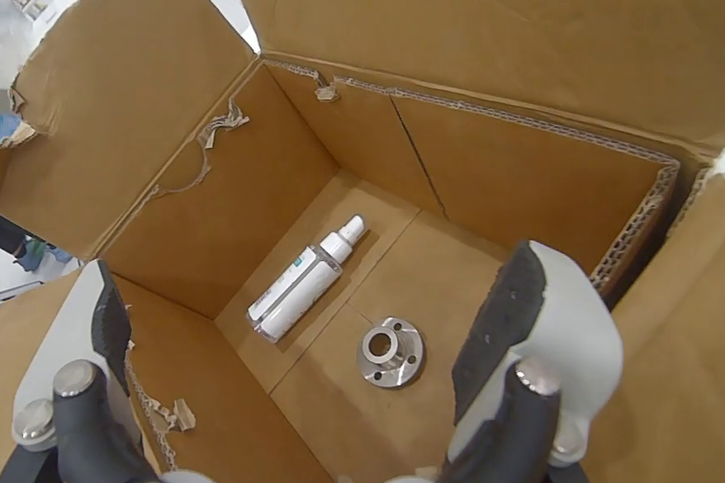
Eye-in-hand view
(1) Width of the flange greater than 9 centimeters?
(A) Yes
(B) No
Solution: B
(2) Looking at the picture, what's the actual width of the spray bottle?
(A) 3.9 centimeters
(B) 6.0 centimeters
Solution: A
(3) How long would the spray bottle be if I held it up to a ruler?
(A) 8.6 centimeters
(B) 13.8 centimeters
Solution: B
